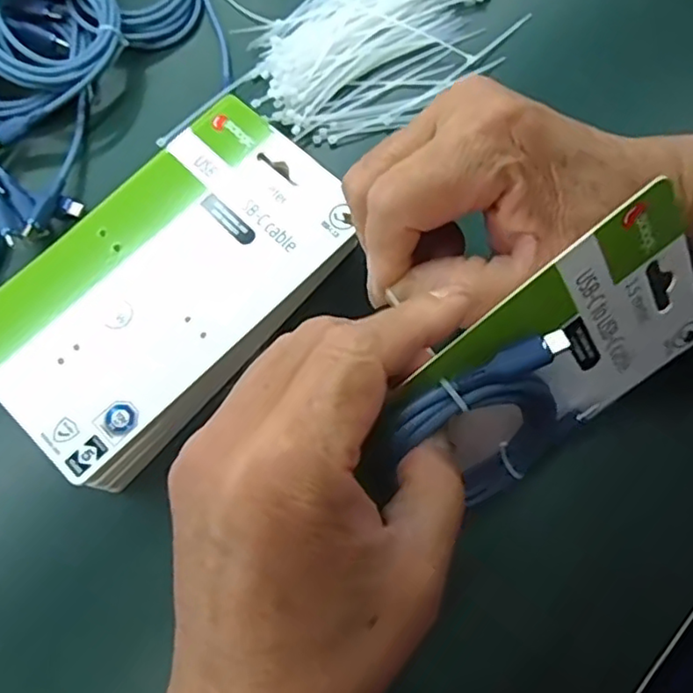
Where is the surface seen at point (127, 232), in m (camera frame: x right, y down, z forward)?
(-0.106, -0.055, 0.310)

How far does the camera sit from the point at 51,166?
1.249 ft

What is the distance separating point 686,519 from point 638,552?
3.2 cm

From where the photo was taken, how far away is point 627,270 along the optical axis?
214mm

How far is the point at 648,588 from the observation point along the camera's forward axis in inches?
13.53

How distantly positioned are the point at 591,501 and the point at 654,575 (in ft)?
0.167

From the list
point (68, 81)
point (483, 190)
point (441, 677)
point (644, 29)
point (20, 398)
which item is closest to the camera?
point (483, 190)

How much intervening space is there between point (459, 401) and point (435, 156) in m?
0.081

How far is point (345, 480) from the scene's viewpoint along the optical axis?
0.160 meters

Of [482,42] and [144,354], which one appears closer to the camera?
[144,354]

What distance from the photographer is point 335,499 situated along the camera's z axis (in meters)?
0.158

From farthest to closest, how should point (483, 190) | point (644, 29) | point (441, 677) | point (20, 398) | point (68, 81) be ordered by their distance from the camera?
point (644, 29), point (68, 81), point (441, 677), point (20, 398), point (483, 190)

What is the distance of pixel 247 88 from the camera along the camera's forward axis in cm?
37.0

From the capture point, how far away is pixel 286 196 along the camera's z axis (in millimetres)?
310

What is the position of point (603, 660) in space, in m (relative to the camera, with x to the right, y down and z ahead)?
(0.139, 0.169, 0.333)

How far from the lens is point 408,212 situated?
21.0 centimetres

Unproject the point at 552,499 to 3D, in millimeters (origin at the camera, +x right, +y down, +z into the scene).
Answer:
(122, 91, 367)

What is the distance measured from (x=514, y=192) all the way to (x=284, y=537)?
0.134m

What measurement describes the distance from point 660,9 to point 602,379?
282mm

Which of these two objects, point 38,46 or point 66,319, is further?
point 38,46

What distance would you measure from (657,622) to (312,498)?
280 millimetres

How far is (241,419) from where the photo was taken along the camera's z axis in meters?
0.174
